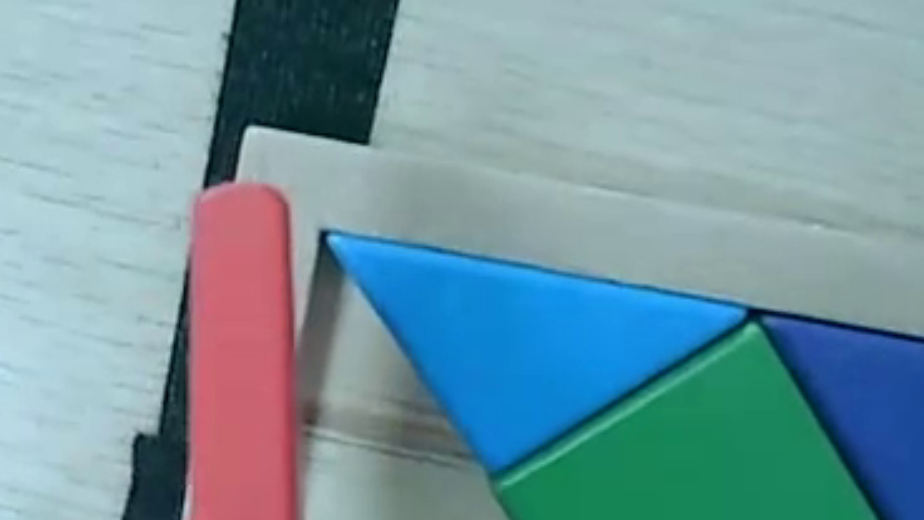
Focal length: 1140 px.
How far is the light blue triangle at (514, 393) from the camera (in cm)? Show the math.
Physical size ≈ 2.4 cm
Edges: (500, 470), (537, 270)
Size in the image = sqrt((537 - 500)^2 + (470 - 270)^2) = 203 px
Distance from the camera = focal length * physical size / size in the image = 1140 * 2.4 / 203 = 13.5 cm
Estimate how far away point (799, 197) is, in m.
0.13
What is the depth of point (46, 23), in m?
0.14
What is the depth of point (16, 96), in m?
0.14
